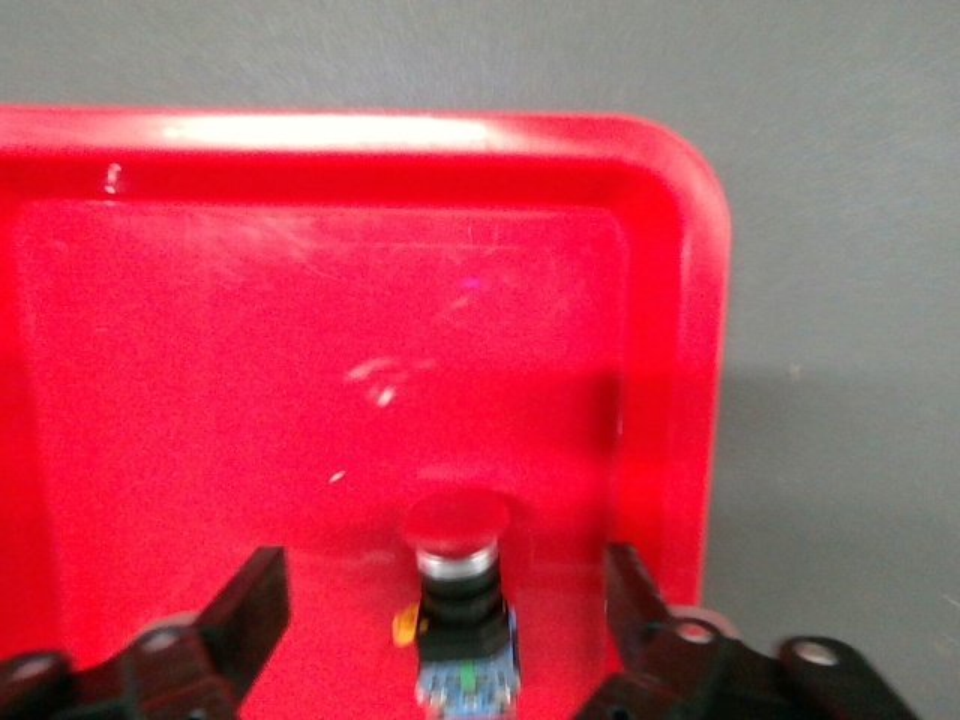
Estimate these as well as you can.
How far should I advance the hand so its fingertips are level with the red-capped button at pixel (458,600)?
around 1.2 inches
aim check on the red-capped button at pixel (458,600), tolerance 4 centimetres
yes
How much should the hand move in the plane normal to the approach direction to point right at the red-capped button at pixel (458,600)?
0.1 inches right, then 0.8 inches down
